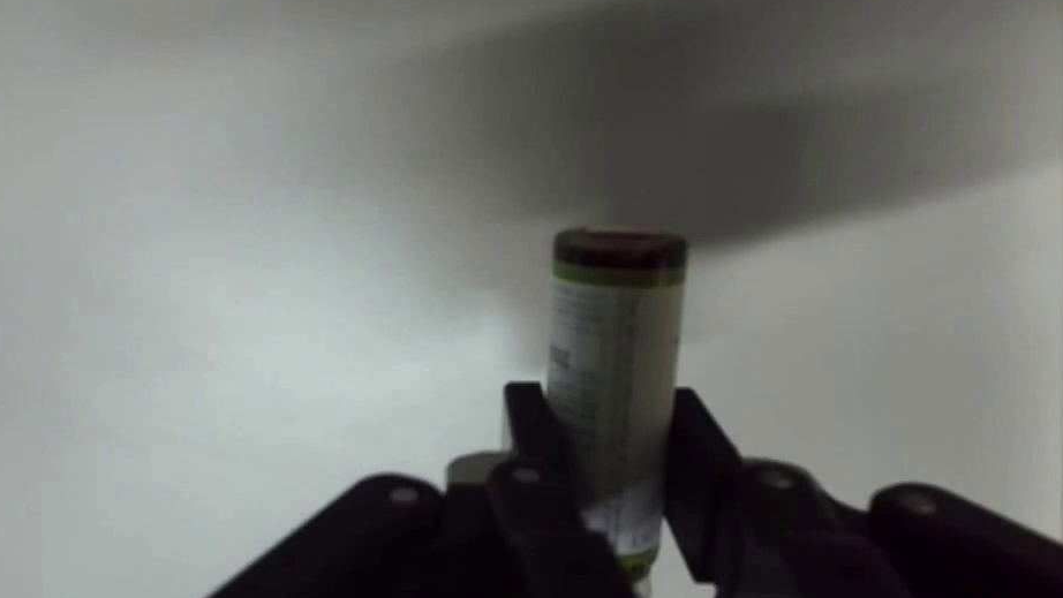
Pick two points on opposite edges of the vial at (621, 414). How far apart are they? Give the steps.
Real span ≈ 2.2 cm
Edge pixels: (552, 409), (669, 418)
Span in pixels = √((669 − 552)² + (418 − 409)²) = 117 px
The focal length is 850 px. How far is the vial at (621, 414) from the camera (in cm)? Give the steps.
Depth = focal length × real span ÷ span in pixels = 850 × 2.2 ÷ 117 = 16.0 cm
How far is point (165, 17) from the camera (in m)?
0.217
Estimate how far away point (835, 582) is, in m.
0.096
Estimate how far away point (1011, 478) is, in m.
0.252
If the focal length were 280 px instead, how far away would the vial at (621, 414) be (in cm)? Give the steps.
Depth = focal length × real span ÷ span in pixels = 280 × 2.2 ÷ 117 = 5.3 cm
